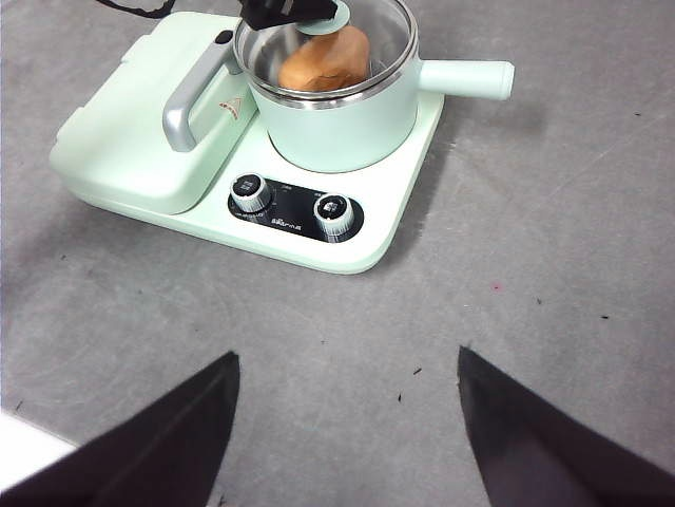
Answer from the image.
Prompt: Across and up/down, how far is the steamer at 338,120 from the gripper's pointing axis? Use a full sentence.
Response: To line the gripper up with the steamer at 338,120 in its own frame, it should move 1 cm to the left and 3 cm up.

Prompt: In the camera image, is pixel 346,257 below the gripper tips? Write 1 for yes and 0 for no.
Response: 0.

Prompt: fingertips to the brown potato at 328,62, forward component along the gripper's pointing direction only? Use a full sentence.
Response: The axial distance from the jaws to the brown potato at 328,62 is 34 cm.

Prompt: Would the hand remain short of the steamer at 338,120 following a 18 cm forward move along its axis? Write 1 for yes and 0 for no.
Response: 1

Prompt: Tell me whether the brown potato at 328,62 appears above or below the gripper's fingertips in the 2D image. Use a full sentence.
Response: The brown potato at 328,62 appears above the gripper's fingertips in the 2D image.

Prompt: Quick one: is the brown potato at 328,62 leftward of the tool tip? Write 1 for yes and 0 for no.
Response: 1

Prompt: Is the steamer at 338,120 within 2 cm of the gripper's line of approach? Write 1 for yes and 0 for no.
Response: 0

